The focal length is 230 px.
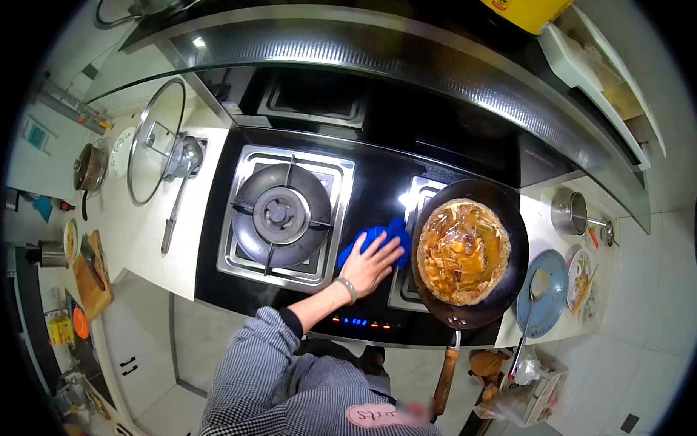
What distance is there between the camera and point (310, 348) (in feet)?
2.013

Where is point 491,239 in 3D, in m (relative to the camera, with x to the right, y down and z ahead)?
(0.352, 0.050, 0.495)

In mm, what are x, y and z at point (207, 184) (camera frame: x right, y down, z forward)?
(-388, -97, 548)

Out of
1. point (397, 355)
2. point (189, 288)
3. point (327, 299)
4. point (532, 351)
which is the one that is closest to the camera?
point (327, 299)

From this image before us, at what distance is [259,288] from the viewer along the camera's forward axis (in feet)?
1.724

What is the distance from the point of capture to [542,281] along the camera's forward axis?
1.743 ft

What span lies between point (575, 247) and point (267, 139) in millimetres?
1124

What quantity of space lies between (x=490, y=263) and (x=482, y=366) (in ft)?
3.830

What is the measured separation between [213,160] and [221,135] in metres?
0.078

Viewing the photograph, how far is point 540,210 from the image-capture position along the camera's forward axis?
0.588 m

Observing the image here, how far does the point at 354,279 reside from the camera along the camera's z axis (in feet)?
1.609

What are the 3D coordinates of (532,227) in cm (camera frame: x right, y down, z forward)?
(60.0, 2.2, 58.3)

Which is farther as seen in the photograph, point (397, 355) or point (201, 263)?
point (397, 355)

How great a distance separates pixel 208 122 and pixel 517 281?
3.159ft

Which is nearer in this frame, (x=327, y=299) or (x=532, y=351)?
(x=327, y=299)

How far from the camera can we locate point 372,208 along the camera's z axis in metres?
0.566

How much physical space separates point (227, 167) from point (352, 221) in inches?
16.52

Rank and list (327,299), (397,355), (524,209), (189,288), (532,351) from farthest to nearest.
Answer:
(397,355)
(532,351)
(524,209)
(189,288)
(327,299)

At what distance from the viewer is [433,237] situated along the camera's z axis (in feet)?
1.605

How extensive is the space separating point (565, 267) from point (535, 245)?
0.154 metres

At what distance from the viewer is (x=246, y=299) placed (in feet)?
1.767

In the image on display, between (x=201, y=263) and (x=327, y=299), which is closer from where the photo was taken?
(x=327, y=299)

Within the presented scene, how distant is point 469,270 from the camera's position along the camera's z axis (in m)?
0.474
